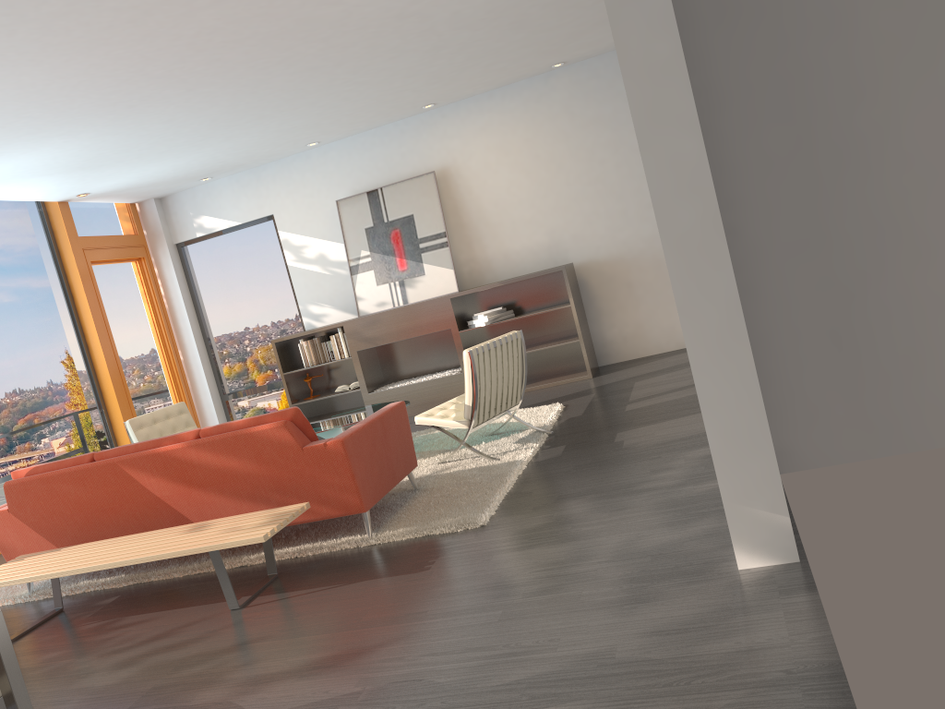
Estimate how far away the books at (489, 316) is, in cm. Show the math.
Endpoints: (472, 320), (510, 311)
True span ≈ 41.3 cm
Apparent span = sqrt((510 - 472)^2 + (320 - 311)^2) = 39 px
Focal length ≈ 820 px
Distance from the camera = focal length * true span / apparent span = 820 * 41.3 / 39 = 868.4 cm
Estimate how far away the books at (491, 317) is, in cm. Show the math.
Endpoints: (467, 323), (513, 310)
True span ≈ 49.9 cm
Apparent span = sqrt((513 - 467)^2 + (323 - 310)^2) = 48 px
Distance from the camera = focal length * true span / apparent span = 820 * 49.9 / 48 = 852.5 cm
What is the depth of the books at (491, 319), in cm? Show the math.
Endpoints: (467, 324), (513, 311)
True span ≈ 50.3 cm
Apparent span = sqrt((513 - 467)^2 + (324 - 311)^2) = 48 px
Distance from the camera = focal length * true span / apparent span = 820 * 50.3 / 48 = 859.3 cm
